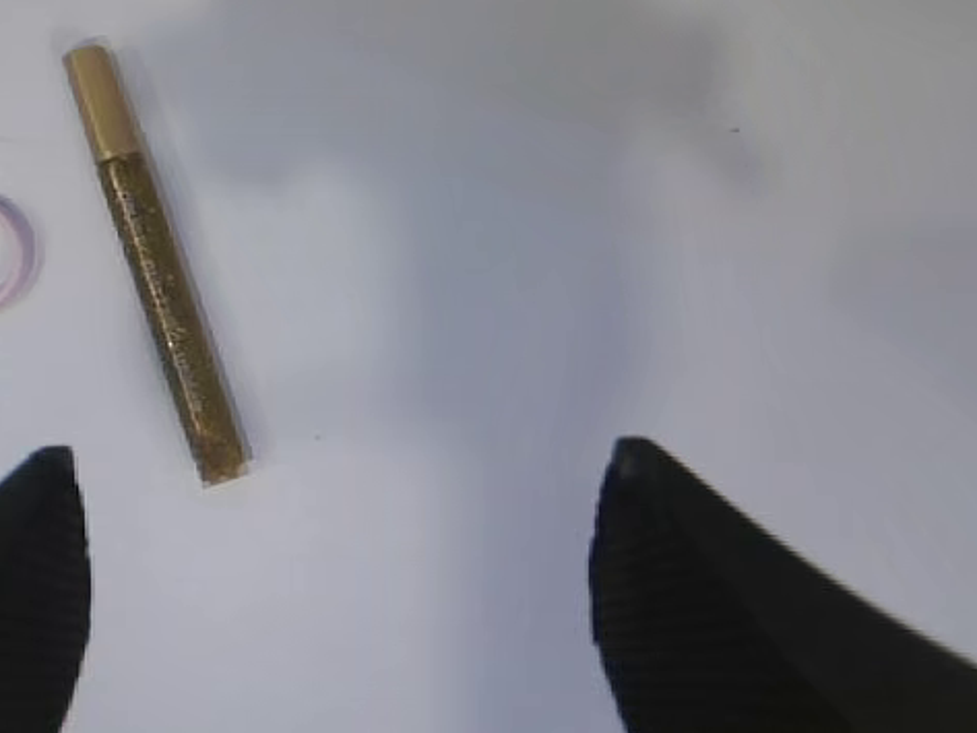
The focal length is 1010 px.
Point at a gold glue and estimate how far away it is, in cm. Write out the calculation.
Location: (158, 269)
Edges: (83, 45), (229, 480)
Apparent size = sqrt((229 - 83)^2 + (480 - 45)^2) = 459 px
Actual size ≈ 13.0 cm
Distance = focal length * actual size / apparent size = 1010 * 13.0 / 459 = 28.6 cm
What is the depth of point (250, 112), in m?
0.295
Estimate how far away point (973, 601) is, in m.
0.302
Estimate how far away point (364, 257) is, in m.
0.297
